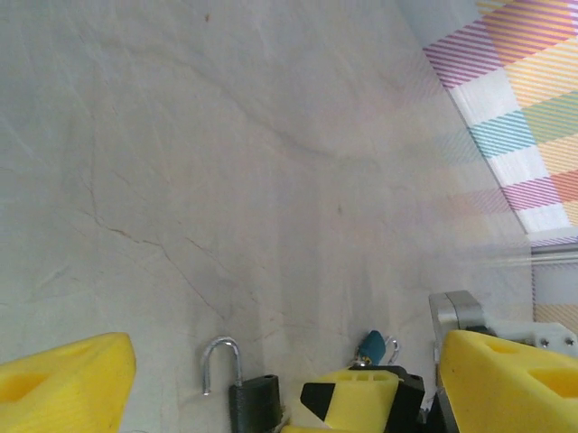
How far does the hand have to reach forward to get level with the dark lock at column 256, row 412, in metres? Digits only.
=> 0.065
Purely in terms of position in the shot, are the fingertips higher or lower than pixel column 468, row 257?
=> lower
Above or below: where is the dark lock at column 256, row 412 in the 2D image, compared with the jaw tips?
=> below
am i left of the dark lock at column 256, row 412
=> no
